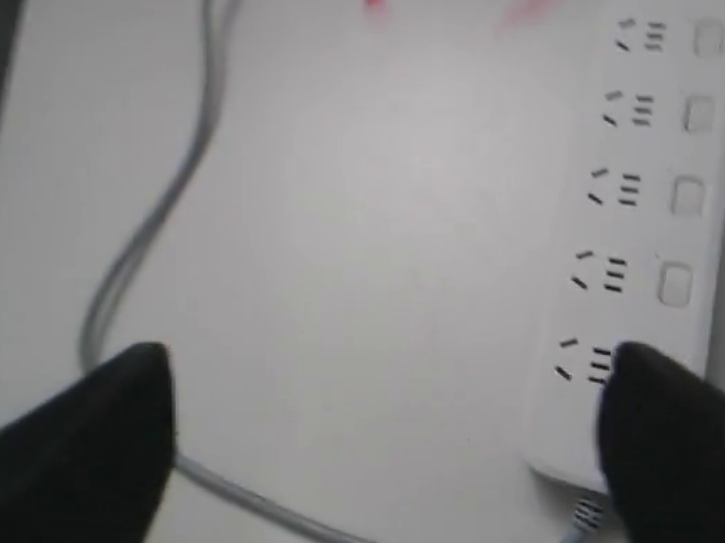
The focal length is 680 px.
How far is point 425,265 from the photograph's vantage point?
37.4 centimetres

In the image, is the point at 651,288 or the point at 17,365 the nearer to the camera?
the point at 651,288

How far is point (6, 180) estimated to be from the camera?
51.3 centimetres

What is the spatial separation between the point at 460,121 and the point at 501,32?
63mm

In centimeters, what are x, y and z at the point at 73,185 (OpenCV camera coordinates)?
(-20.2, -6.0, 48.8)

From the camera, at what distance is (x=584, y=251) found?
31.6 centimetres

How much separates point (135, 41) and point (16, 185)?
5.40 inches

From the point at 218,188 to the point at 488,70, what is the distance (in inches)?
7.29

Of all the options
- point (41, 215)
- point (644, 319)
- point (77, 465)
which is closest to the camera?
point (77, 465)

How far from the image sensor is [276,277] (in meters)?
0.405

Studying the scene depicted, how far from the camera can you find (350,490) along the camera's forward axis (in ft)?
1.142

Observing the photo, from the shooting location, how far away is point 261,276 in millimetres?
410

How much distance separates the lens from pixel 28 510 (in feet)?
0.250

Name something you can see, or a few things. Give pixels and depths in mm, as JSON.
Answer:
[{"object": "strip", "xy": [653, 212], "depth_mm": 311}]

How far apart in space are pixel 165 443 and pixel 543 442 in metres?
0.202

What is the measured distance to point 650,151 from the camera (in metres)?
0.319

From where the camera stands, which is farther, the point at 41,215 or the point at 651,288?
the point at 41,215

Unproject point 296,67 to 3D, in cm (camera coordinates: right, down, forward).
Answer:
(-4.4, -13.6, 45.2)
